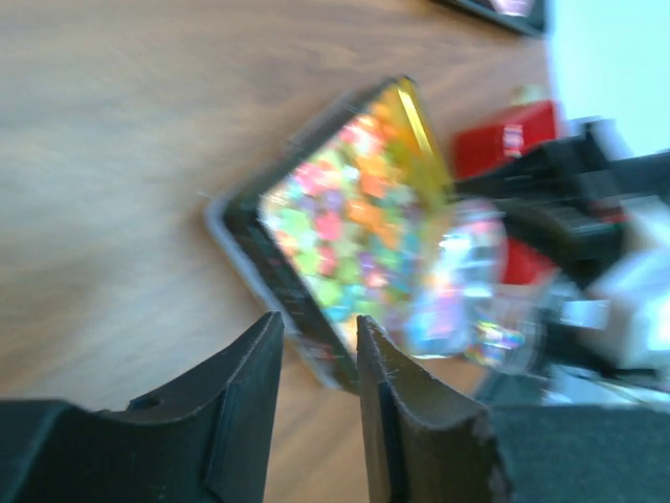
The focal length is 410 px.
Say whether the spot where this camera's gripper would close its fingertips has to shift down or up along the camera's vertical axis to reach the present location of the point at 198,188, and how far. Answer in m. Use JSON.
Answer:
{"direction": "up", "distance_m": 0.062}

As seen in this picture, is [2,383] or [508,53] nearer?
[2,383]

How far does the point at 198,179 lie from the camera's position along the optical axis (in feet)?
0.760

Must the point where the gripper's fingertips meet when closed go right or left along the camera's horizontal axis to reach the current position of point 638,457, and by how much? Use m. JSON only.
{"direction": "right", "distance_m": 0.031}

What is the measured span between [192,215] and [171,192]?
17mm

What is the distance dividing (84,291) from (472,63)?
45.9 centimetres

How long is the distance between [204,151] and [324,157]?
87mm

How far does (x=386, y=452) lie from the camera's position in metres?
0.069

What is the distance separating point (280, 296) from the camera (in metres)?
0.241

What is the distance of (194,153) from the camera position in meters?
0.229

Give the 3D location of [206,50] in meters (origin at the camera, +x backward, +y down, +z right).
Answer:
(-0.234, -0.118, -0.078)

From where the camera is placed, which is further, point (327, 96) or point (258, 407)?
point (327, 96)

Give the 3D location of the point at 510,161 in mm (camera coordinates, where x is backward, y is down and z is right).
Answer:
(-292, -67, 121)

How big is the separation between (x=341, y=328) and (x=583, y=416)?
10.62 inches

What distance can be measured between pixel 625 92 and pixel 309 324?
2.392ft

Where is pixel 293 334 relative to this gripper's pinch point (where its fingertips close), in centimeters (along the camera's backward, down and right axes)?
(-12.1, 2.8, -2.4)

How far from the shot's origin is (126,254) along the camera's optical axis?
204mm

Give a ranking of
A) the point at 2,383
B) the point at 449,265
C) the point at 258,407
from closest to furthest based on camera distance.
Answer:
the point at 258,407
the point at 2,383
the point at 449,265

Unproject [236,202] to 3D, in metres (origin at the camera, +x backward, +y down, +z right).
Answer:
(-0.213, -0.027, -0.055)

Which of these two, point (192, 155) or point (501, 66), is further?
point (501, 66)

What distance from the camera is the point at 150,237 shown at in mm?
212

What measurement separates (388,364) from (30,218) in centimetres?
17.2

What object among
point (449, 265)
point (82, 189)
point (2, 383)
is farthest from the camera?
point (449, 265)

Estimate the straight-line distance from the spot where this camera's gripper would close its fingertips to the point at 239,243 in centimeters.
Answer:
9.4

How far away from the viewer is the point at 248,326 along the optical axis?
256 mm

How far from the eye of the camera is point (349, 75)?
32.0cm

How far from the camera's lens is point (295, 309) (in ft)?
0.793
